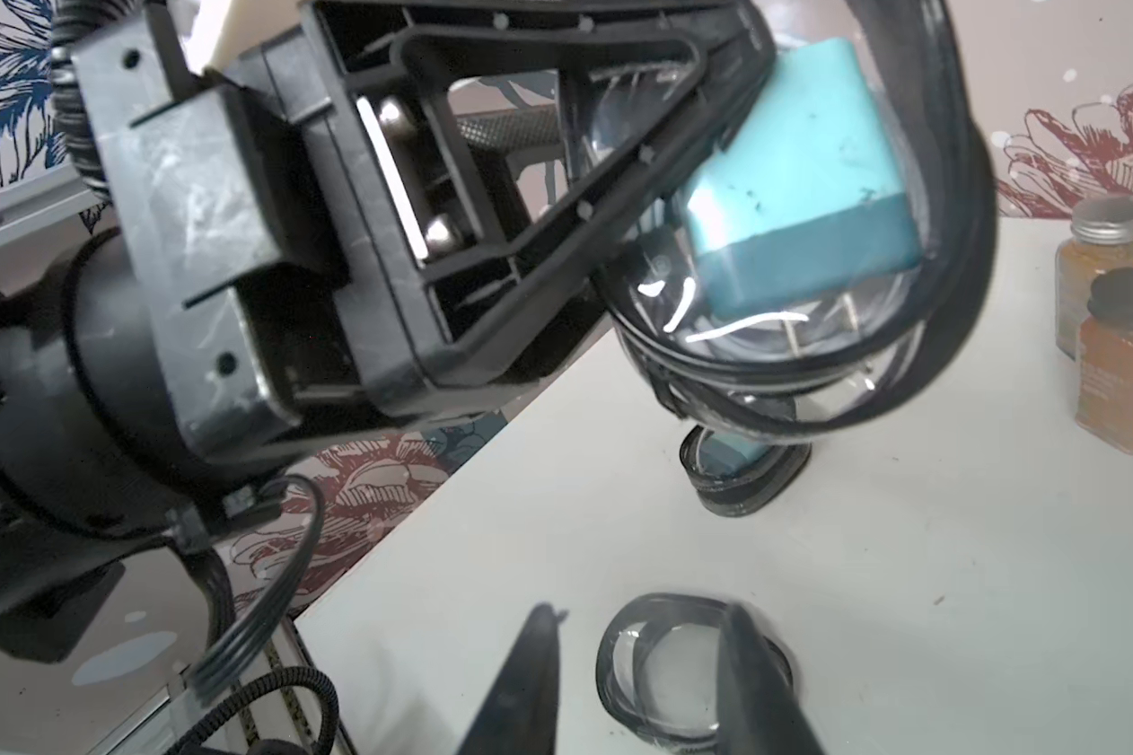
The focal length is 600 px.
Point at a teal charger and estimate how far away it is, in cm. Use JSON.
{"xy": [800, 183], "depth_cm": 11.0}
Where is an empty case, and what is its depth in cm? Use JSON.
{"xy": [664, 677], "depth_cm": 38.0}
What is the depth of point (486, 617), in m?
0.463
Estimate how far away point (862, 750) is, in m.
0.313
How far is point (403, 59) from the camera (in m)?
0.099
